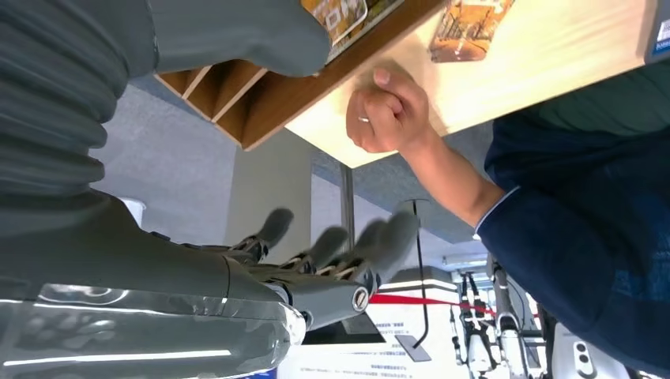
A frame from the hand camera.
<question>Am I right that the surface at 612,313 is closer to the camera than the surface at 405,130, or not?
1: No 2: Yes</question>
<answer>1</answer>
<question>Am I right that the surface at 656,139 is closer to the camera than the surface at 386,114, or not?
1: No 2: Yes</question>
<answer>1</answer>
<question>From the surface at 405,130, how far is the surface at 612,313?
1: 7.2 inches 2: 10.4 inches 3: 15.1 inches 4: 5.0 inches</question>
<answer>3</answer>
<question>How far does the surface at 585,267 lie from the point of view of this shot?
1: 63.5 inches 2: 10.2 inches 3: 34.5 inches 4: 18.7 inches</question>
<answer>4</answer>
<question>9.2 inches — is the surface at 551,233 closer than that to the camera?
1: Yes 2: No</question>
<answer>2</answer>
